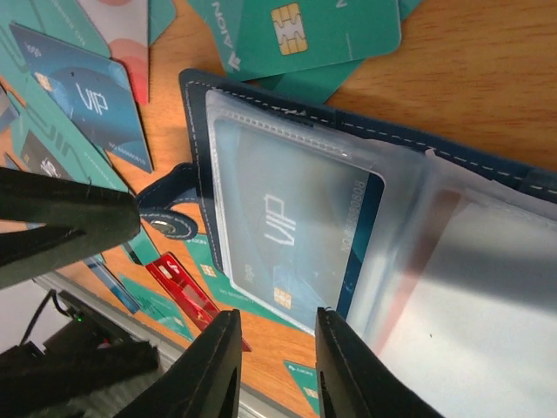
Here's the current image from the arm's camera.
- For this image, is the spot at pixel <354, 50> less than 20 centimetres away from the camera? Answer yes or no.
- yes
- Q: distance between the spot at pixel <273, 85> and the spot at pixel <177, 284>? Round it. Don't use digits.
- seventeen centimetres
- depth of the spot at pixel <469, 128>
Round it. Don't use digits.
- eight centimetres
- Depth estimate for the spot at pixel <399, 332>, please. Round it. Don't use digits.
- eleven centimetres
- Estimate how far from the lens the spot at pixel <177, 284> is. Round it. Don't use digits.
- twenty-three centimetres
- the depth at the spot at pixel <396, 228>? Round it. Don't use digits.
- nine centimetres
